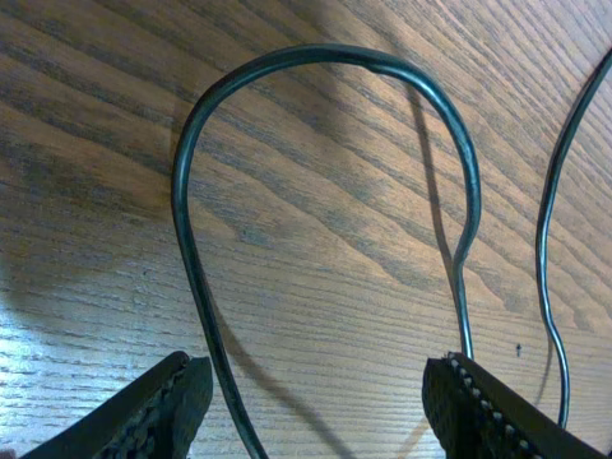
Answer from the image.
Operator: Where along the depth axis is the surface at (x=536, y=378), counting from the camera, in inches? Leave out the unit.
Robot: 10.2
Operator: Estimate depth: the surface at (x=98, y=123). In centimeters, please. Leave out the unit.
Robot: 11.2
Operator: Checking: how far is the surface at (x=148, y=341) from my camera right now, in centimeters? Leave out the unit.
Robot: 13.2
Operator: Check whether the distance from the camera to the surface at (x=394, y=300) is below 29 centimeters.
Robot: yes
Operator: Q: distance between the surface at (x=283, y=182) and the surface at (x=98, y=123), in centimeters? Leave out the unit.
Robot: 5.8
